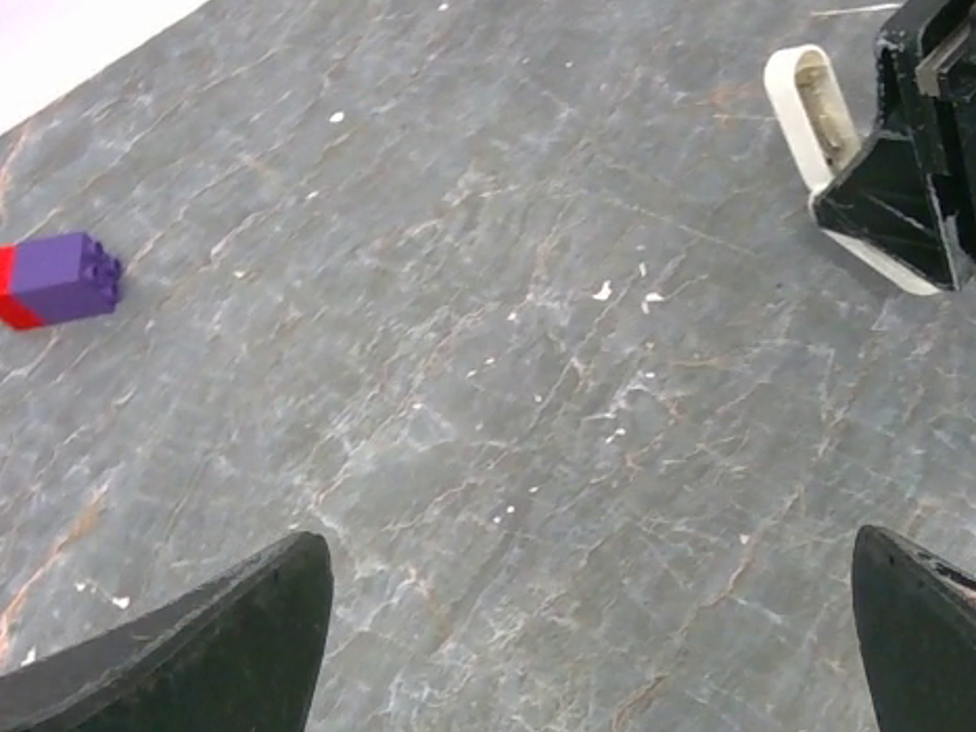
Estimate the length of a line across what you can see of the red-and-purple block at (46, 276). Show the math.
Actual size ≈ 4.2 cm
Edge pixels: (40, 240), (55, 322)
Apparent size = √((55 − 40)² + (322 − 240)²) = 83 px
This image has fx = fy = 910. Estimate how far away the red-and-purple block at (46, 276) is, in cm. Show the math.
Depth = focal length × actual size / apparent size = 910 × 4.2 / 83 = 46.0 cm
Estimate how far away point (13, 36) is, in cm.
54.5
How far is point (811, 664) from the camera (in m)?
0.36
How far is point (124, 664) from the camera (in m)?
0.09
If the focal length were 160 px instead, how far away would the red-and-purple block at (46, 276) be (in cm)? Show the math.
Depth = focal length × actual size / apparent size = 160 × 4.2 / 83 = 8.1 cm
